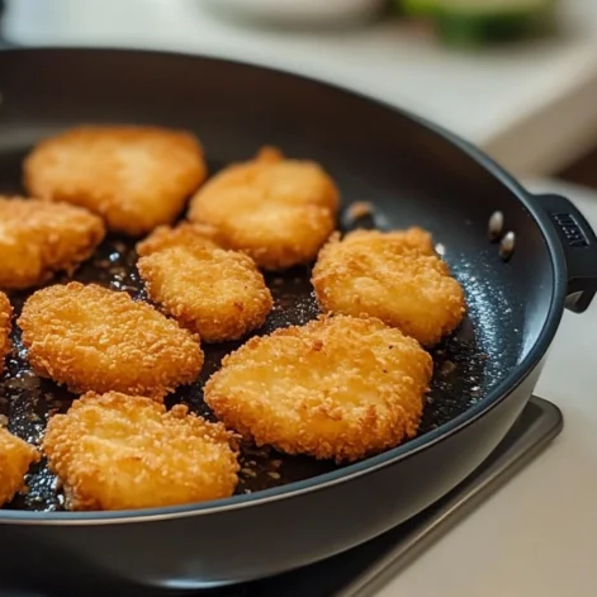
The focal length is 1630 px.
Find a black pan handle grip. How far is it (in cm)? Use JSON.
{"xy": [576, 250], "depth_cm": 54.3}
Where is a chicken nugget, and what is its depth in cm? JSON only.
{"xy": [325, 389], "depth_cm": 52.4}
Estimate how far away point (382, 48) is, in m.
0.791
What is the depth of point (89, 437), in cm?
50.1
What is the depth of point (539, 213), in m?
0.563
